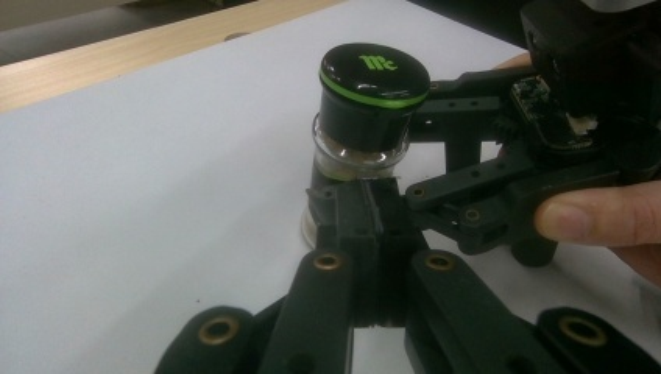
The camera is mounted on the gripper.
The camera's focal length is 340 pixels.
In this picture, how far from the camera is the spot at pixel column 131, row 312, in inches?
6.2 in
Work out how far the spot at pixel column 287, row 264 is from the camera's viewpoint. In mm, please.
185 mm
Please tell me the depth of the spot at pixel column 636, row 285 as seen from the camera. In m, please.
0.211 m
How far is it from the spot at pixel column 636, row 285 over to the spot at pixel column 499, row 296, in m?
0.099 m
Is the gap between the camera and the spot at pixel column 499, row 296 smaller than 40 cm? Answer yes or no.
yes
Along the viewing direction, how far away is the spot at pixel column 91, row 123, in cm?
23.2 cm
